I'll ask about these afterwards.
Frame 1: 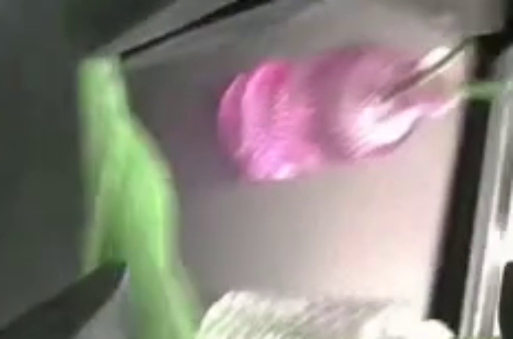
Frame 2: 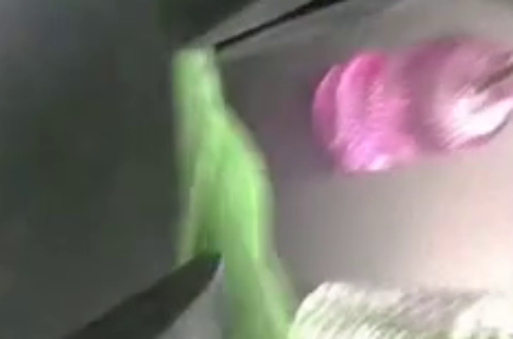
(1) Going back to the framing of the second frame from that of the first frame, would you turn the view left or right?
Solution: Left
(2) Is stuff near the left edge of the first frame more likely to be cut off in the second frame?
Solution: No
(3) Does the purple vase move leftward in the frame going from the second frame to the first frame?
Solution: Yes
